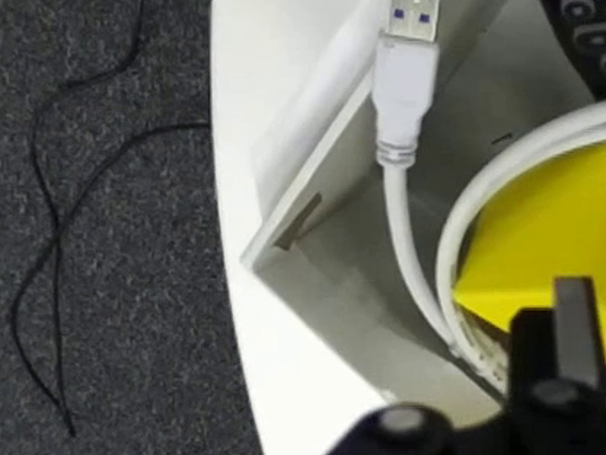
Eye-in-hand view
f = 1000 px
(1) Of the yellow block at (595,232) and the surface at (114,409), which is a longer way from the camera?
Solution: surface at (114,409)
(2) Tell me how far into the scene the surface at (121,92) sits, measured from the camera. Answer in cm. Just the number.
Solution: 135.8
(3) What distance separates the yellow block at (595,232) from the surface at (114,409) (cm)? Just the number.
Solution: 140.5
(4) What's the depth to the surface at (188,324) (cm)? Just the number.
Solution: 145.5
(5) distance camera the surface at (554,143)
Answer in cm. Just the number.
Solution: 24.7
(6) Which has the larger distance to the camera, the surface at (294,9) or the surface at (26,228)?
Solution: surface at (26,228)
(7) what is distance between the surface at (121,92) and the surface at (554,143)
Answer in cm. Just the number.
Solution: 115.8
(8) What is the depth value of the surface at (241,143) (cm)? Just the number.
Solution: 39.8
